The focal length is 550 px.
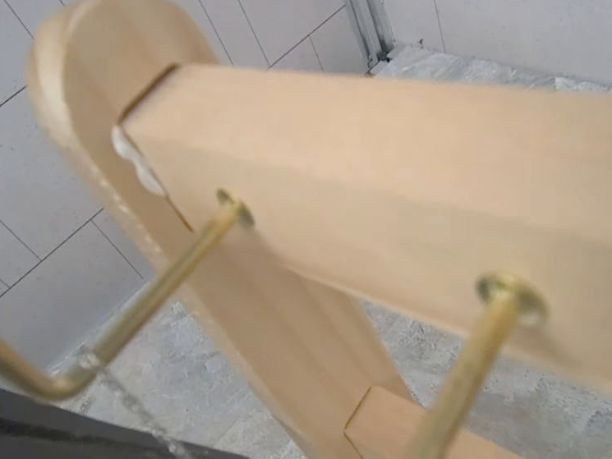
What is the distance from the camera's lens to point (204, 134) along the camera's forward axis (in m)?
0.073

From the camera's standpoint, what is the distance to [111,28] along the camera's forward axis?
82 millimetres

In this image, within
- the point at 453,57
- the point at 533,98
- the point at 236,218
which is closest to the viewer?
the point at 533,98

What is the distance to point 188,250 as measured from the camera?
7.5 centimetres

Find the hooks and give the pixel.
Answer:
(424,451)

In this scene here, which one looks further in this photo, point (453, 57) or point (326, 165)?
point (453, 57)

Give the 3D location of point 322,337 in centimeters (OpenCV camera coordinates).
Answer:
(0.4, 2.4, 12.6)

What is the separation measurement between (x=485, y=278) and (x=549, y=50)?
0.542 metres

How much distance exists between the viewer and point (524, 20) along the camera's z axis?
20.65 inches

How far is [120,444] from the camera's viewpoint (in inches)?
4.28

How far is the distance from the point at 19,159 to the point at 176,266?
1.727 ft

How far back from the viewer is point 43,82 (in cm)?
7.9

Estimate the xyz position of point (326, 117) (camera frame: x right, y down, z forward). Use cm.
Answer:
(0.2, -1.1, 6.3)

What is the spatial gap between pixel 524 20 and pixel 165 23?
20.29 inches

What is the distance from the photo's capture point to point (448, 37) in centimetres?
61.7

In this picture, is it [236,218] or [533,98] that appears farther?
[236,218]

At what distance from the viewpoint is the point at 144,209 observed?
0.089 metres
